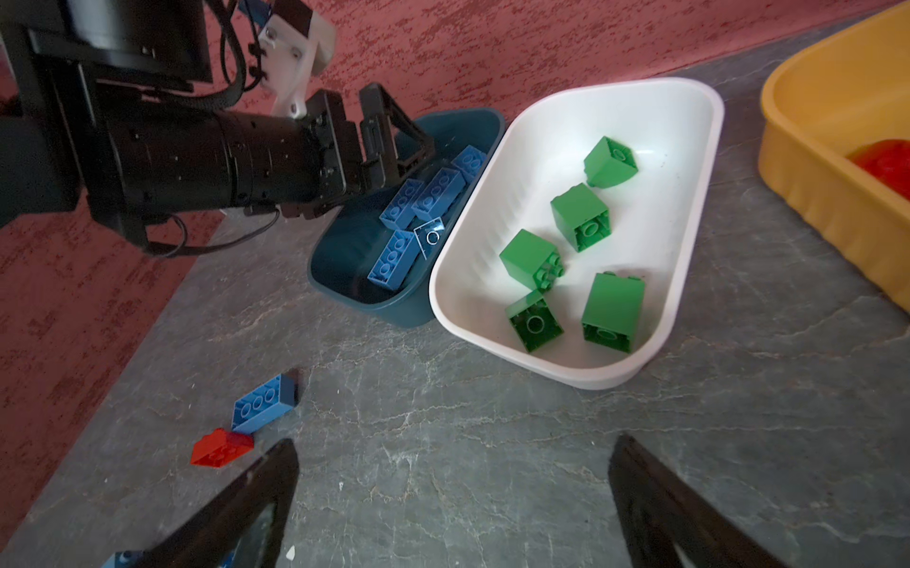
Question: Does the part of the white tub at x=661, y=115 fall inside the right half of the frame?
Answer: Yes.

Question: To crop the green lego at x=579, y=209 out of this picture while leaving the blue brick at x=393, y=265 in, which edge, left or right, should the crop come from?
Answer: Right.

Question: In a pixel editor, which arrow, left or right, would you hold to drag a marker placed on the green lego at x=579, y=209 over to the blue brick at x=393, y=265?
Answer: Left.

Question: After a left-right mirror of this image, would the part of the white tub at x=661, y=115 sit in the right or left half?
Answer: Left.

